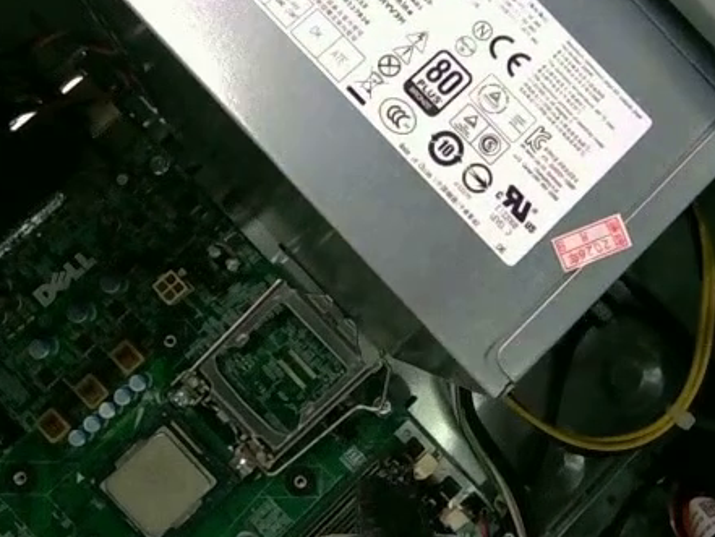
**Question:** From the camera's viewpoint, on which side of the grey power supply is the cpu located: right or left?
1: left 2: right
**Answer:** 1

**Question:** If this photo were flipped top-to-bottom, which side of the cpu would the grey power supply be on: left or right?
1: right 2: left
**Answer:** 1

